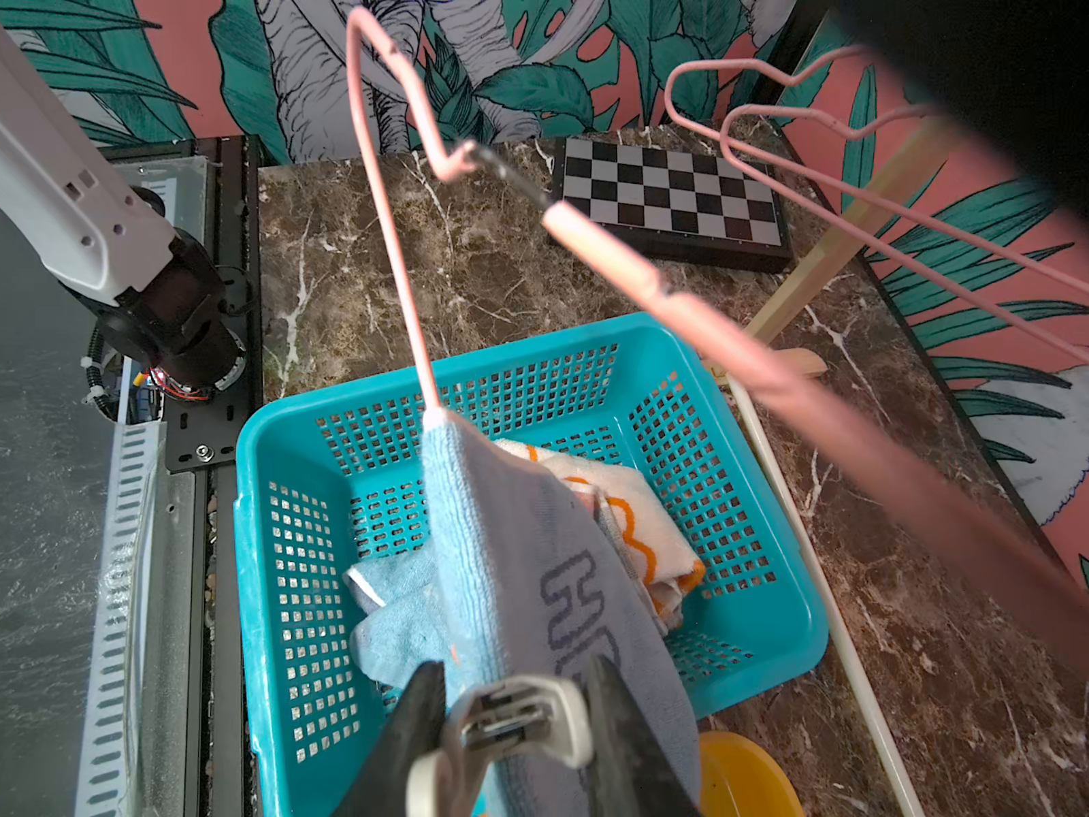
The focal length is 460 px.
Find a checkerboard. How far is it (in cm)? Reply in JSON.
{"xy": [674, 202], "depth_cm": 53.6}
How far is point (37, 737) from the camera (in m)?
0.324
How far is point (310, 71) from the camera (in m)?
0.527
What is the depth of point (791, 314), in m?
0.378
